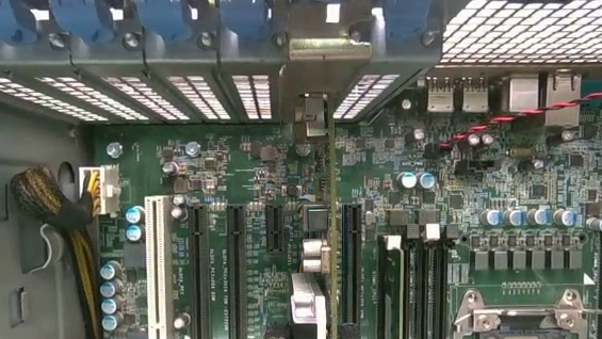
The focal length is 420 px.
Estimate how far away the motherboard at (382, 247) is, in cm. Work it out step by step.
Physical size ≈ 27.5 cm
Edge pixels: (99, 227), (600, 263)
Size in the image = √((600 - 99)² + (263 - 227)²) = 502 px
Distance = focal length × physical size / size in the image = 420 × 27.5 / 502 = 23.0 cm
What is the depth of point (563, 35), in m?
0.153
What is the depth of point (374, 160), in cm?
22.5
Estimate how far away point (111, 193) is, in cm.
20.6
